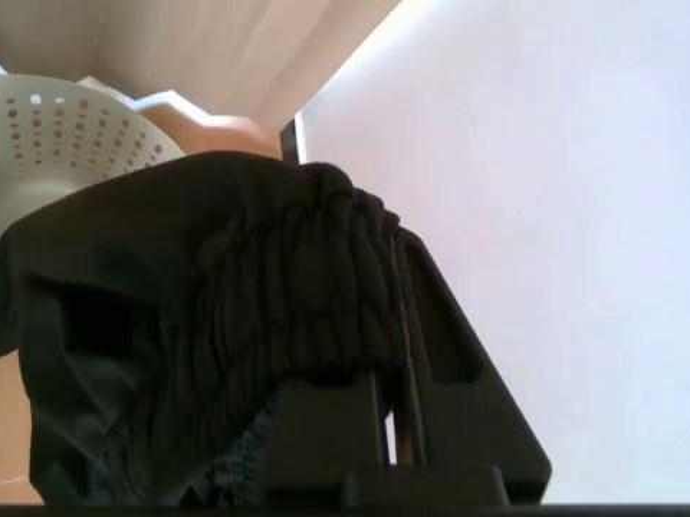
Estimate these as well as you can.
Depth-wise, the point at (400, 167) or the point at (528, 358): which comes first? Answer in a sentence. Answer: It's the point at (528, 358).
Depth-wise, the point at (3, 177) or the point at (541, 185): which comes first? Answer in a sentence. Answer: It's the point at (541, 185).
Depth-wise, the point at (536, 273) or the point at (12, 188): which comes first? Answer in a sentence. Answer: It's the point at (536, 273).
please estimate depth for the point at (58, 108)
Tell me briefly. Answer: Around 799 millimetres.
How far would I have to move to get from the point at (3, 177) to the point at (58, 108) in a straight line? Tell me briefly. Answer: Somewhere around 193 millimetres.
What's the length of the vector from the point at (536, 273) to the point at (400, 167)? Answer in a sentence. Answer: The distance is about 373 millimetres.
